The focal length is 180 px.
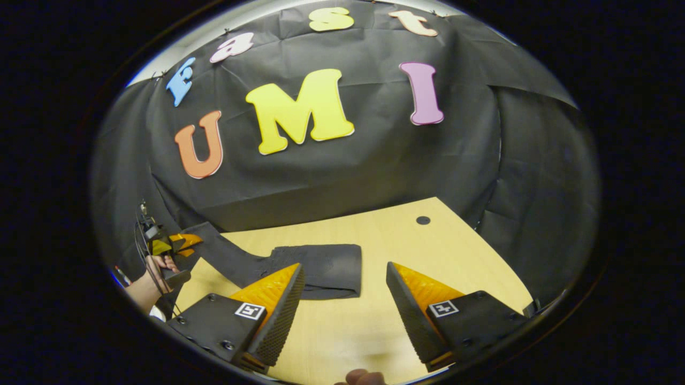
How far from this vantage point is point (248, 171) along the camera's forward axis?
59.2cm

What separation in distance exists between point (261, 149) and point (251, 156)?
2.13 inches

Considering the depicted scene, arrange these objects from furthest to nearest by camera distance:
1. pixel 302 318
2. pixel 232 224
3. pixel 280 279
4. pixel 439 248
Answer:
pixel 232 224, pixel 439 248, pixel 302 318, pixel 280 279

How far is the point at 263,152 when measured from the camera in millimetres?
561

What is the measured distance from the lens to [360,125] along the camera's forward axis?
537 millimetres

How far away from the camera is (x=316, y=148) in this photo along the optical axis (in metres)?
0.566

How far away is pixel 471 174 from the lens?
2.056 ft

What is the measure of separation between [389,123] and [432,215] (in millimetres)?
413

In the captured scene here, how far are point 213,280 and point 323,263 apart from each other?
47.2cm

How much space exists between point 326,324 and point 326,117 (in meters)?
0.683

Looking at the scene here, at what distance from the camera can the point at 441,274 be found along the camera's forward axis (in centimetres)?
35.2

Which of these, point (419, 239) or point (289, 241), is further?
point (289, 241)

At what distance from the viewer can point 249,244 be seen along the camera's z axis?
62.8cm

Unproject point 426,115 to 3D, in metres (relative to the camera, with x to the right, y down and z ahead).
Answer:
(0.309, -0.347, 0.522)

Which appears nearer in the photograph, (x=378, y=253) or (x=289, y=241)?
(x=378, y=253)

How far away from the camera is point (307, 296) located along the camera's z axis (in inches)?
14.56

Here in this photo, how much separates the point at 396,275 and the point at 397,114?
0.588 metres

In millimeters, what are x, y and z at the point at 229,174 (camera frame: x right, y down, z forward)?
(-473, -109, 590)

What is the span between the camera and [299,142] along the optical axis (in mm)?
554

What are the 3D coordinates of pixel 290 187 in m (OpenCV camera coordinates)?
(-0.202, -0.040, 0.628)

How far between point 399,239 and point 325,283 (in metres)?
0.282

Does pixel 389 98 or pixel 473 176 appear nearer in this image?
pixel 389 98

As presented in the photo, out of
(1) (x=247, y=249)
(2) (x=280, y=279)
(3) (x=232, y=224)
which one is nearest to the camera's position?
(2) (x=280, y=279)
